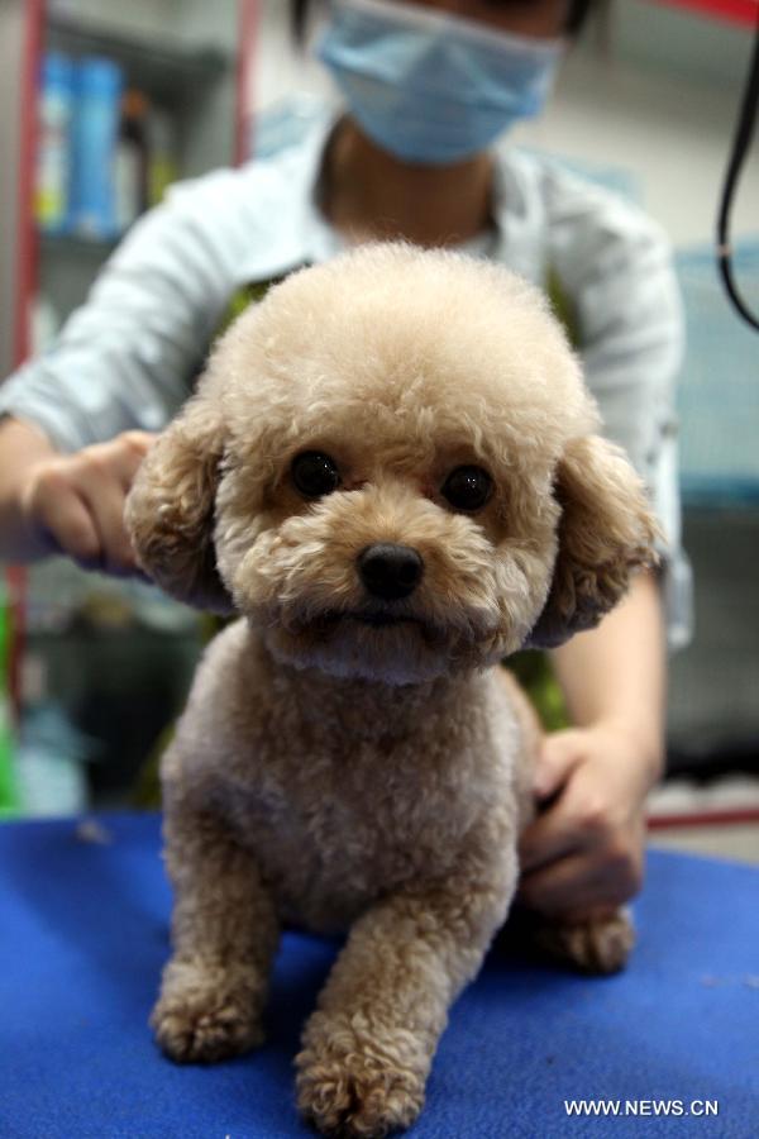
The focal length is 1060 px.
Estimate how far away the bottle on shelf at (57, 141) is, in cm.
176.1
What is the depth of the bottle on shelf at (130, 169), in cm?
189.3
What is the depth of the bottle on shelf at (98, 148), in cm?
181.1
